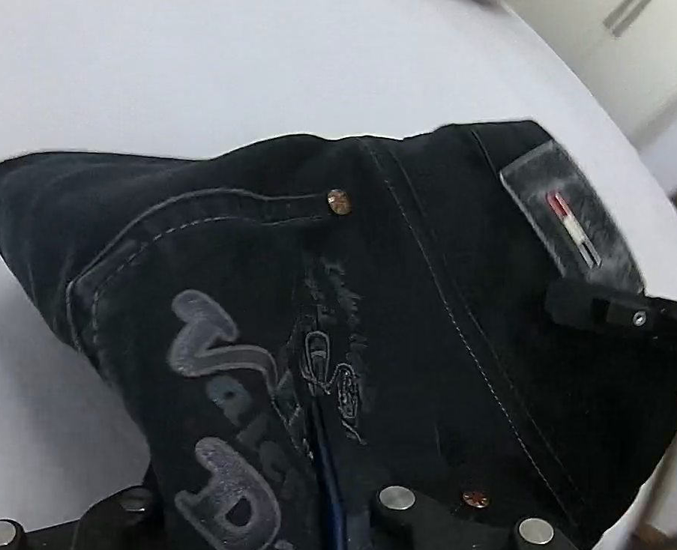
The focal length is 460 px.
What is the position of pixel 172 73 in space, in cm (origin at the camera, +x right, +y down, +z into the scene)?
(-14.8, -18.9, 38.1)

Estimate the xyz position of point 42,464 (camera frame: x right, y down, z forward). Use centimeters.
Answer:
(-14.5, 9.6, 18.3)

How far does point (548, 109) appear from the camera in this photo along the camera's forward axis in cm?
93.8

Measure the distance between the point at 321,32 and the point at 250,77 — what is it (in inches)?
7.62

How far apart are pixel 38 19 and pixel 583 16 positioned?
255.8cm

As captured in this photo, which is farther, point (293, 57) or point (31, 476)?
point (293, 57)

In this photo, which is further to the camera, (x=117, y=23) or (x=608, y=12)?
(x=608, y=12)

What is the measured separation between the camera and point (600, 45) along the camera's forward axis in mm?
1957

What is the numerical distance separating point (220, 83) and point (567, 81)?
1.321 meters

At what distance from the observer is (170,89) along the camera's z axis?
1.211 feet

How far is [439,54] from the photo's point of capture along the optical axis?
74.2 cm

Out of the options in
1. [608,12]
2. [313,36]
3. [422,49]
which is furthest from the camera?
[608,12]

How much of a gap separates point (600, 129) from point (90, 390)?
4.685 ft

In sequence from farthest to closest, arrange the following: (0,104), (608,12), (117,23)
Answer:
(608,12) > (117,23) > (0,104)

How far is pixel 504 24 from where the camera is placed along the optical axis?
4.115 feet

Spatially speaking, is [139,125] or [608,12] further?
[608,12]

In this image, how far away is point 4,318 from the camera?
210mm

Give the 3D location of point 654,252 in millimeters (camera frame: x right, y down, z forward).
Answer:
(739, -56, 893)

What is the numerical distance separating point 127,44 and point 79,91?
3.65 inches

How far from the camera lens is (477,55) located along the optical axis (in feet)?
2.842

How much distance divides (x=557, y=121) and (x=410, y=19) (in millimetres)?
412

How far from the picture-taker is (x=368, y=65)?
572 mm

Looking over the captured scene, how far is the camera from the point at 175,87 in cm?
37.4
